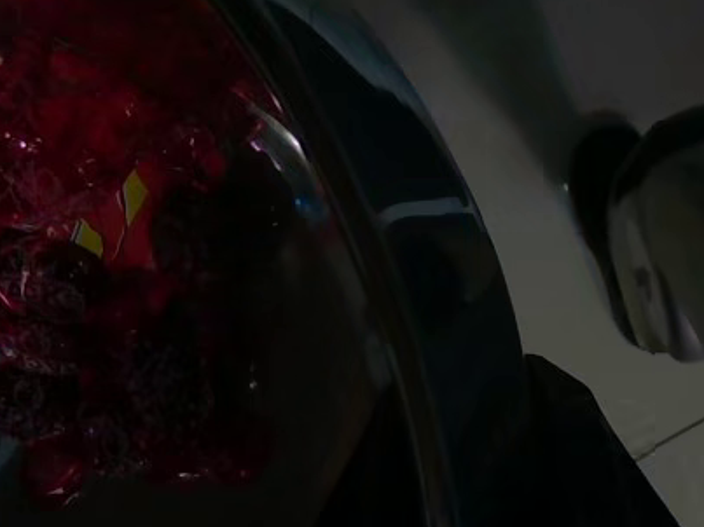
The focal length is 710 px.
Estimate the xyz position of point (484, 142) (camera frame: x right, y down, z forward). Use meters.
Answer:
(0.108, -0.098, 0.575)

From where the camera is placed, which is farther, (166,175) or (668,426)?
(668,426)

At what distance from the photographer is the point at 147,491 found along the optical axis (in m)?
0.18

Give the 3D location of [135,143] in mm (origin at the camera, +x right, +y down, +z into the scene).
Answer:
(-45, -25, 160)

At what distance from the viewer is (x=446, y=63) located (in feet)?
1.85

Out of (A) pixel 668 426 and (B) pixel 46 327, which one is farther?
(A) pixel 668 426

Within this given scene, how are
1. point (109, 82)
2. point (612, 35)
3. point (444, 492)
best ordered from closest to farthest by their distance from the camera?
point (444, 492), point (109, 82), point (612, 35)

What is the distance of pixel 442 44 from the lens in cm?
56.0

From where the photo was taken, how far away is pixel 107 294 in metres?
0.17

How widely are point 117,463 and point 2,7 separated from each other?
0.10 metres

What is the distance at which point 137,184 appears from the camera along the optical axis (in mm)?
162

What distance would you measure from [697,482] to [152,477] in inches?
22.11

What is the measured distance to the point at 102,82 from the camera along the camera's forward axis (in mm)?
159

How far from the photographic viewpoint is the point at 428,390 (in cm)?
6.3

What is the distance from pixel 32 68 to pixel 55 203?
0.093 ft

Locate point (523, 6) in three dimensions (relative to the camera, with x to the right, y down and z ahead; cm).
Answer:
(13.0, -19.5, 54.2)

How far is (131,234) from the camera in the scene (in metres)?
0.17

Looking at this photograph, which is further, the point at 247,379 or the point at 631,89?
the point at 631,89

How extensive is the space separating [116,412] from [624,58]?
1.620ft

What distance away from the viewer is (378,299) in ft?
0.20

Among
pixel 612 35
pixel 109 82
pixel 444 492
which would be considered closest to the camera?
pixel 444 492

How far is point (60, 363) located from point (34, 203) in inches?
1.49

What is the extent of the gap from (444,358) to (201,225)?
0.346ft
